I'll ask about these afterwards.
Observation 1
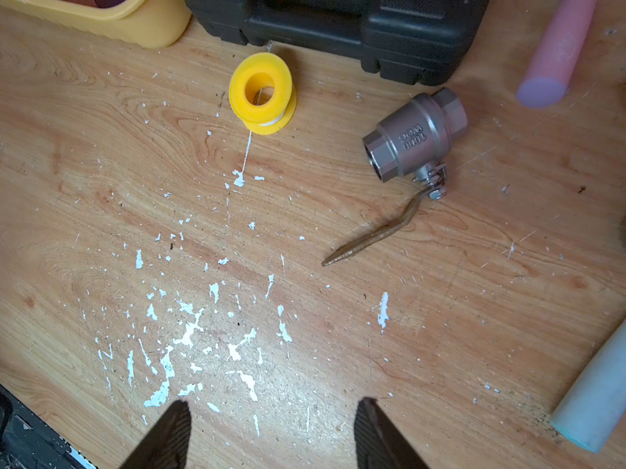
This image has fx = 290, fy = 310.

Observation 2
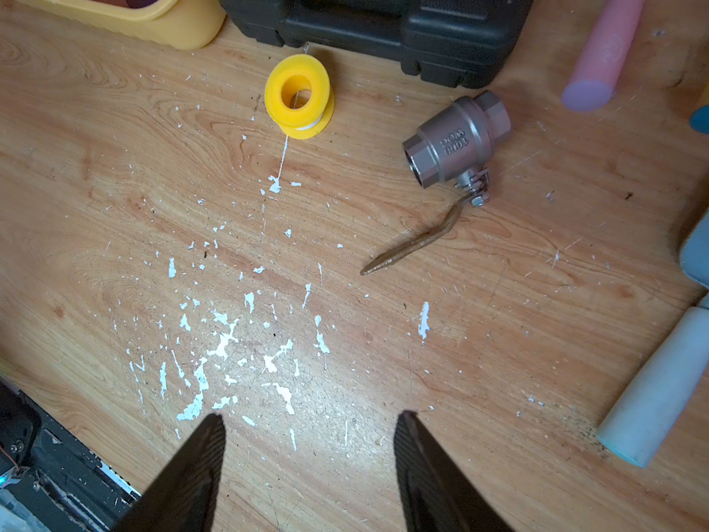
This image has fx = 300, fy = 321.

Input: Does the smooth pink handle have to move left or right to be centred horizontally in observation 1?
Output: left
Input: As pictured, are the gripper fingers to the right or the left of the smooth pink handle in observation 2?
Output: left
